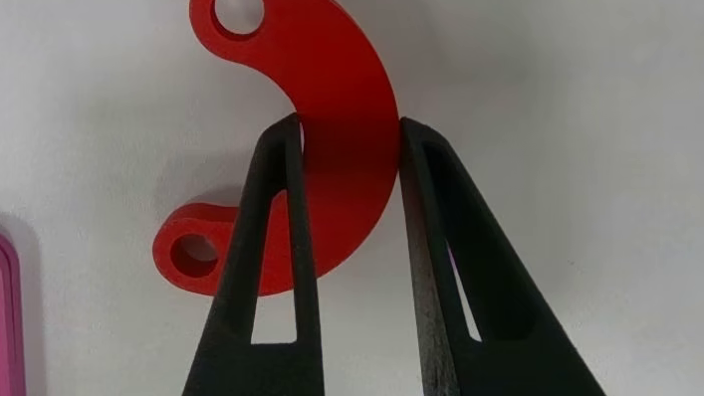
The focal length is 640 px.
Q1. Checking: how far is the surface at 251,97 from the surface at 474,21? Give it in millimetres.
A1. About 49 mm.

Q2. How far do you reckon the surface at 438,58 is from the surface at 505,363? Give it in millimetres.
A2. About 75 mm.

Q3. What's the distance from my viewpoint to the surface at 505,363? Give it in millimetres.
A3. About 79 mm.

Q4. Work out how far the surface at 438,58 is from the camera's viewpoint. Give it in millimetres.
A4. About 136 mm.

